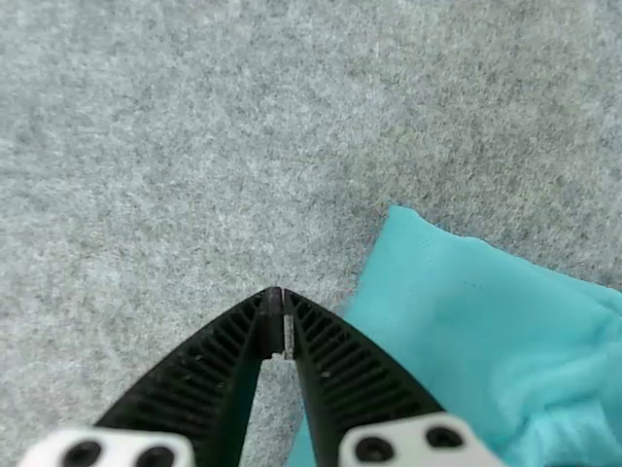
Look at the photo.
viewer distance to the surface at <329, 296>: 6.9 inches
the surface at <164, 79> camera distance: 6.1 inches
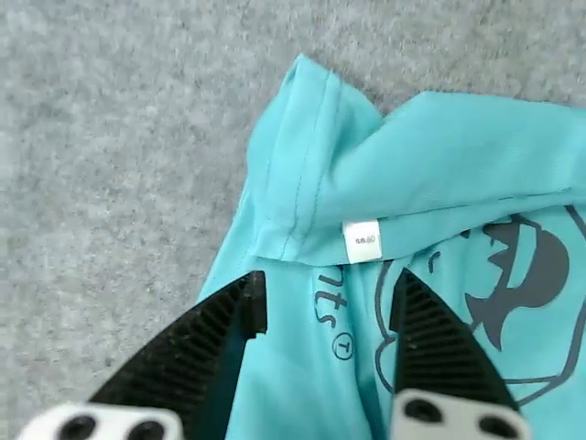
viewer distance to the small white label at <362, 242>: 6.4 inches
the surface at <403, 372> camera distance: 3.4 inches
